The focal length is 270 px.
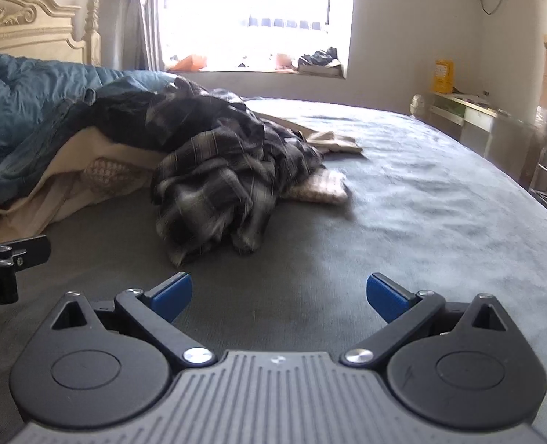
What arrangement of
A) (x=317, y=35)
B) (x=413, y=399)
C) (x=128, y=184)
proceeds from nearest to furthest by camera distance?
1. (x=413, y=399)
2. (x=128, y=184)
3. (x=317, y=35)

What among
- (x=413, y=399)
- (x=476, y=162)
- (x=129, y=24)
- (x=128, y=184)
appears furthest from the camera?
(x=129, y=24)

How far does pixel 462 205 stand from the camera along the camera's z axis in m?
0.451

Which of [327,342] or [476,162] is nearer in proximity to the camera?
[327,342]

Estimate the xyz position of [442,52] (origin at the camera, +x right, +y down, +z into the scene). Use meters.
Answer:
(1.338, -1.353, 1.569)

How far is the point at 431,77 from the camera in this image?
1.694 metres

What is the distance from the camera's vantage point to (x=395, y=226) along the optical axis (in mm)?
384

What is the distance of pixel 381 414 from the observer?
0.040 m

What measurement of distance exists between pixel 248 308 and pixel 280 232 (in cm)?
13.5

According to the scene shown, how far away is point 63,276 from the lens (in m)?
0.270

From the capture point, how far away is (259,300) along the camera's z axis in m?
0.264

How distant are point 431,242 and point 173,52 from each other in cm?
267.6

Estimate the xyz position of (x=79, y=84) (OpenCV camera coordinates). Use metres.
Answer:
(-0.735, -0.518, 0.748)

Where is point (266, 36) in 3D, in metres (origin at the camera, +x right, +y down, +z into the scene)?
(-0.073, -1.746, 2.162)

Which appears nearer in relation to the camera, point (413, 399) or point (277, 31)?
point (413, 399)

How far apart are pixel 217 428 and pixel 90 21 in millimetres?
2158

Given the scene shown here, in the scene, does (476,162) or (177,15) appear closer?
(476,162)

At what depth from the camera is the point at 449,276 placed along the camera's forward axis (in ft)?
0.947

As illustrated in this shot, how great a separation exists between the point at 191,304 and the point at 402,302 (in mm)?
213

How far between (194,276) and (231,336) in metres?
0.091

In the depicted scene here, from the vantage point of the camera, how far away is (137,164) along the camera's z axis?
16.48 inches

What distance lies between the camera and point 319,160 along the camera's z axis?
52.1 cm

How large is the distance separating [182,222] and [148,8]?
2336mm
